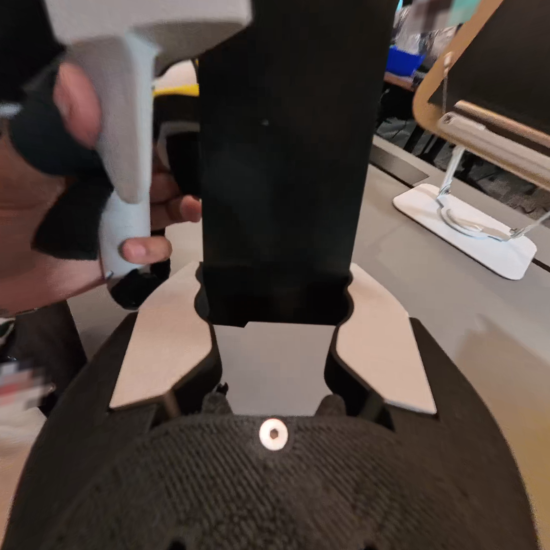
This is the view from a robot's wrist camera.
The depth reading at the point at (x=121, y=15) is 6.4 cm.
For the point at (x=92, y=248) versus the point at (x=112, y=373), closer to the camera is the point at (x=112, y=373).
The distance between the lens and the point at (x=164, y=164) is 14.6 cm.
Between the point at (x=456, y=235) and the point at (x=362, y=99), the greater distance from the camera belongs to the point at (x=456, y=235).
